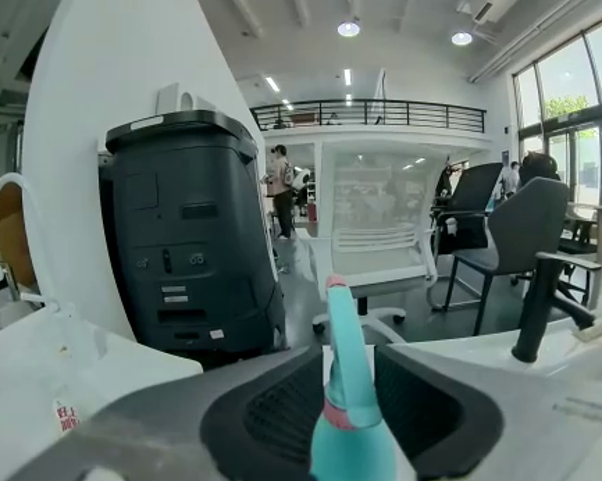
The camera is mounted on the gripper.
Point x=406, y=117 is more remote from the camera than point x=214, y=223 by 3.72 metres.
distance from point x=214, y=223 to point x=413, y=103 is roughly 5.82 metres
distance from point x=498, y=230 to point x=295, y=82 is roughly 6.22 metres
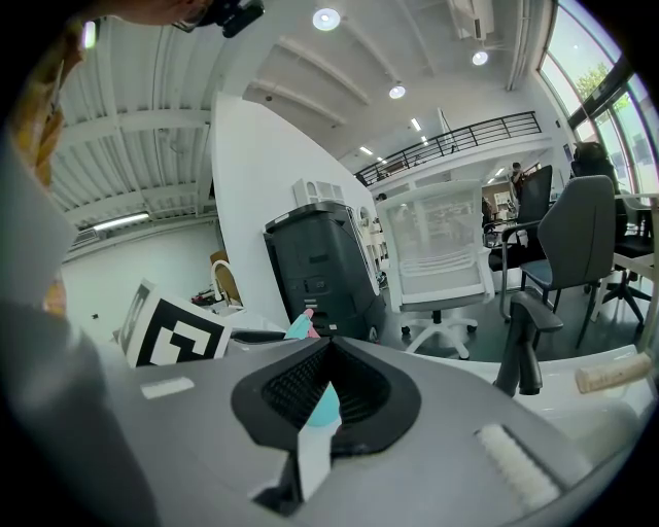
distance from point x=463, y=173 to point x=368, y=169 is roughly 3.40 metres
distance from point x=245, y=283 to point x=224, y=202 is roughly 0.55 metres
